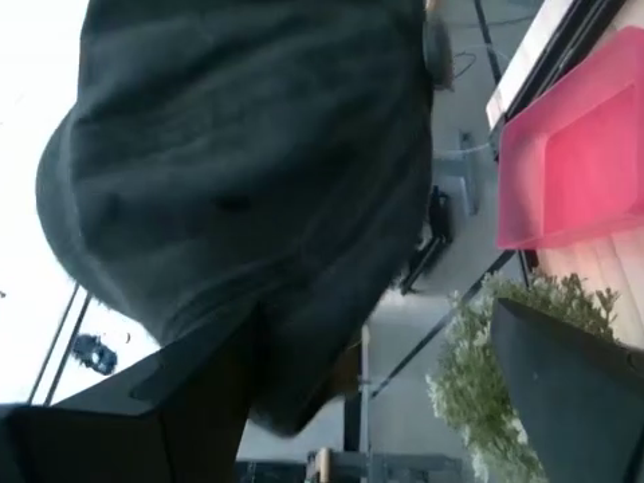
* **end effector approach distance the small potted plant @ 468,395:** 19.4cm
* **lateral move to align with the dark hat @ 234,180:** 3.7cm to the left
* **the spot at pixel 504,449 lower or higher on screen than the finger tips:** lower
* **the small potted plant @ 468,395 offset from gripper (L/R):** 9.4cm to the right
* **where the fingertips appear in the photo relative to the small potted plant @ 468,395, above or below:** above
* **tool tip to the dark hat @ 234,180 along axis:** 1.2cm
